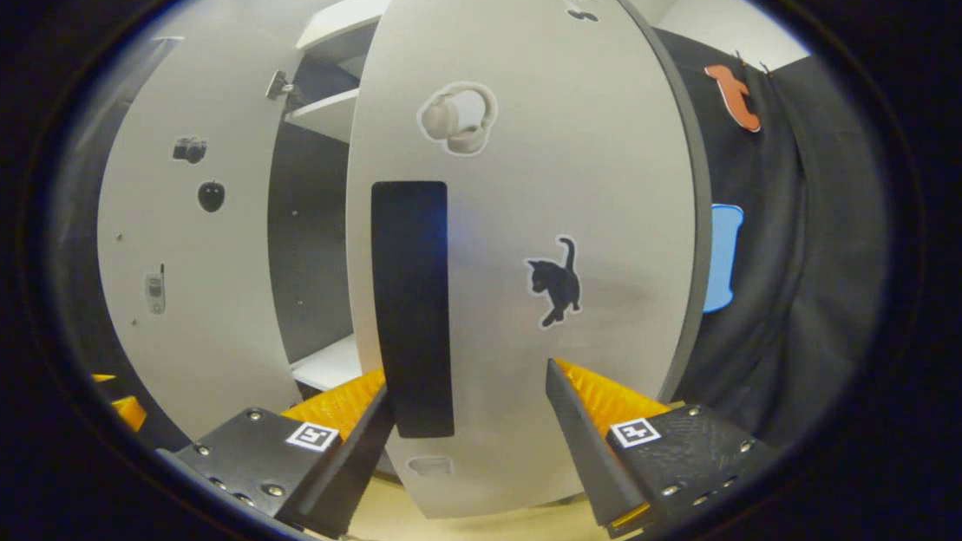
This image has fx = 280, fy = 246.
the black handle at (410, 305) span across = 3 cm
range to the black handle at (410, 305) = 11 cm
